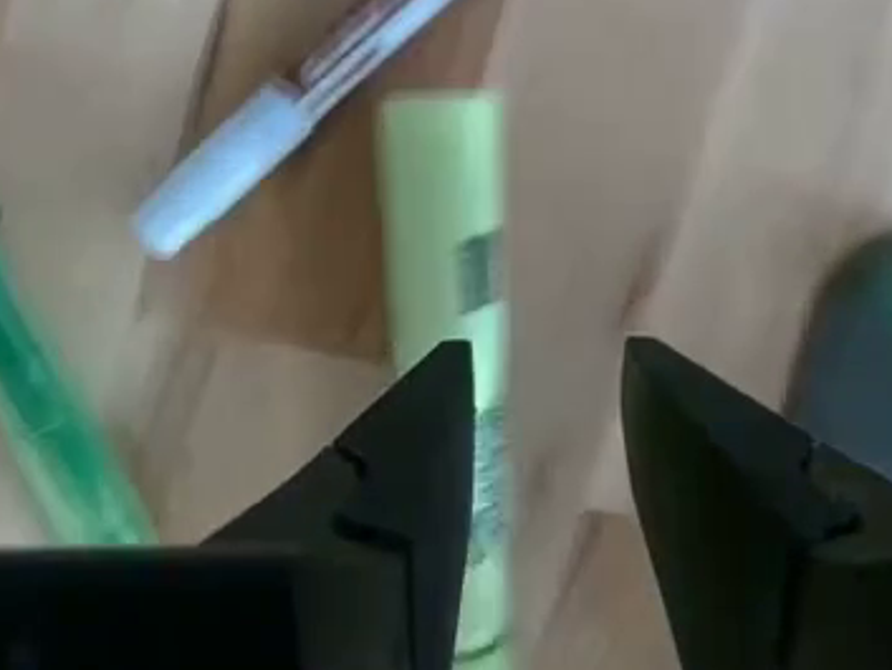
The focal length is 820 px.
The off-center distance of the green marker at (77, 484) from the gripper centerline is 3 in to the left.
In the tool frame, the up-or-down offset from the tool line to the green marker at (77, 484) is 1 in down.
